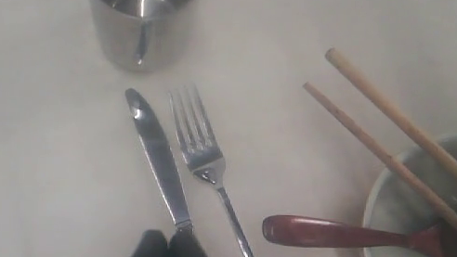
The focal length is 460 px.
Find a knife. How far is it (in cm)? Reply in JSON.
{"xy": [157, 148], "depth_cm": 31.8}
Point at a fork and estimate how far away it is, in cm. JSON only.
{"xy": [201, 150], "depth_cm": 32.0}
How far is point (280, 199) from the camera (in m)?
0.32
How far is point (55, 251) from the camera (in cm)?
29.7
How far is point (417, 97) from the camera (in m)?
0.35
